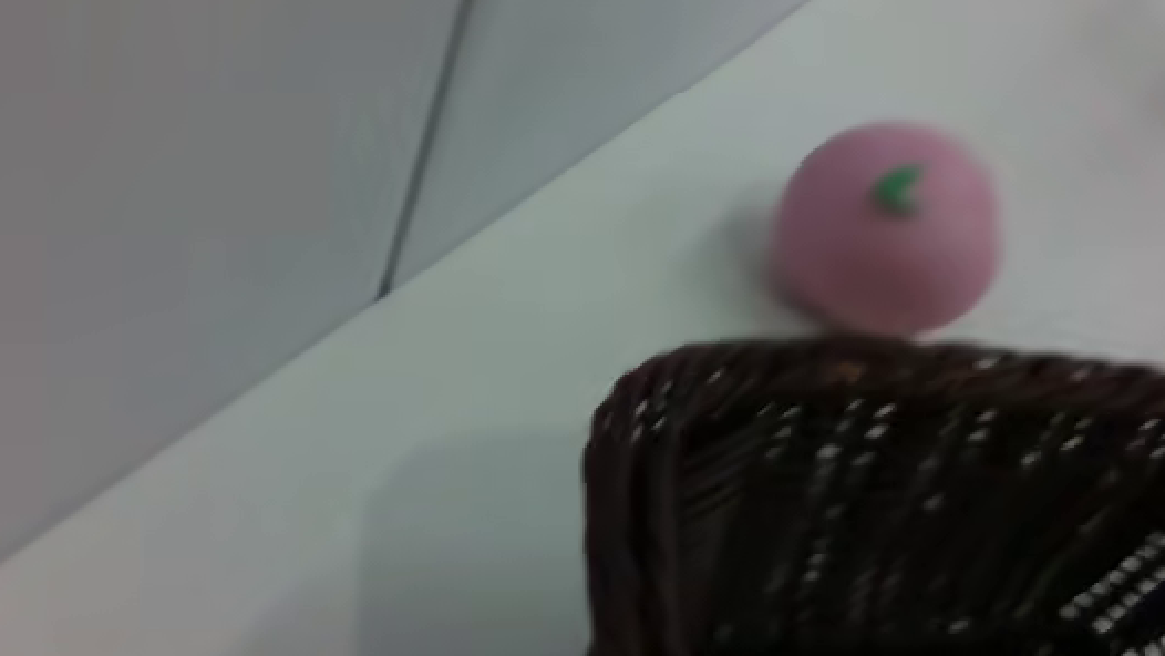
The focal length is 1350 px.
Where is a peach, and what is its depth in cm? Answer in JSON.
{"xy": [889, 227], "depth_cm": 40.4}
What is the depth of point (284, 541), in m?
0.357
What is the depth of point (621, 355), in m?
0.418
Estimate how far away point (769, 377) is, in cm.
28.9
